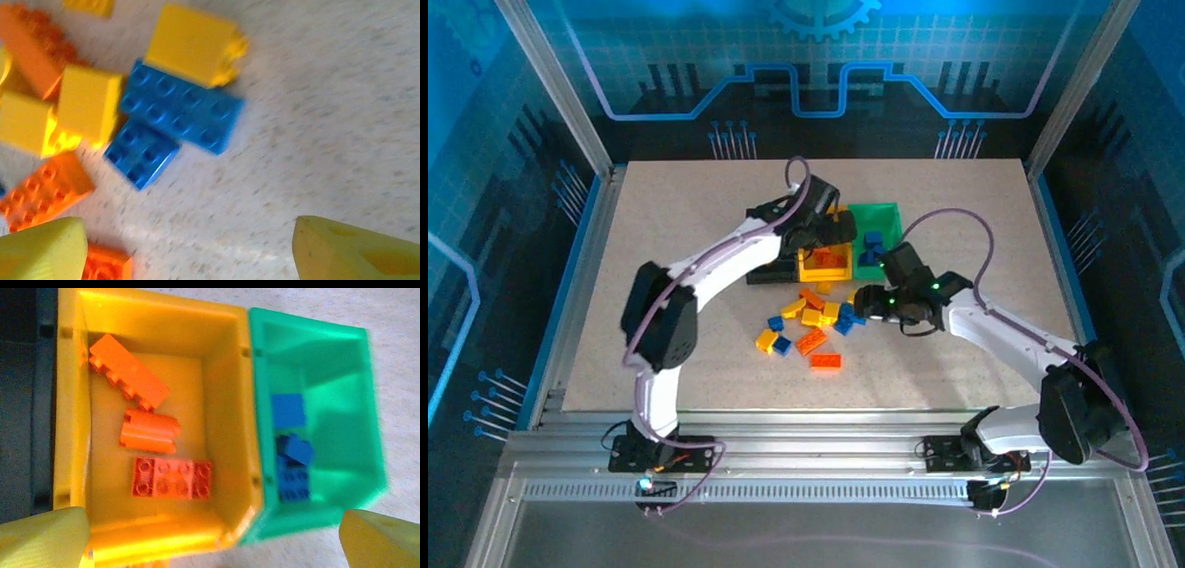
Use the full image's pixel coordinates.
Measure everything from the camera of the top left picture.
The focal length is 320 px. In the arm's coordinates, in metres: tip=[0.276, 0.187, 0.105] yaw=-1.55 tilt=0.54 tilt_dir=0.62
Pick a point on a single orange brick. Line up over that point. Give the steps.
Single orange brick: at (105, 274)
Going straight down, the gripper lands at: (242, 170)
Gap right in the picture ≈ -0.085 m
Gap up in the picture ≈ -0.069 m
Picture right, in the arm's axes = (cos(yaw), sin(yaw)) = (cos(-1.55), sin(-1.55)) = (0.021, -1.000)
Picture up, in the arm's axes = (-sin(yaw), cos(yaw)) = (1.000, 0.021)
Move = gap right × picture right + gap up × picture up = -0.085 × (0.021, -1.000) + (-0.069) × (1.000, 0.021) = (-0.071, 0.084) m
Goal = tip + move = (0.276, 0.187) + (-0.071, 0.084) = (0.205, 0.271) m
Length of the move = √((-0.071)² + 0.084²) = 0.110 m
Lined up to begin with (within 0.02 m)? 0.110 ≥ 0.02, so no
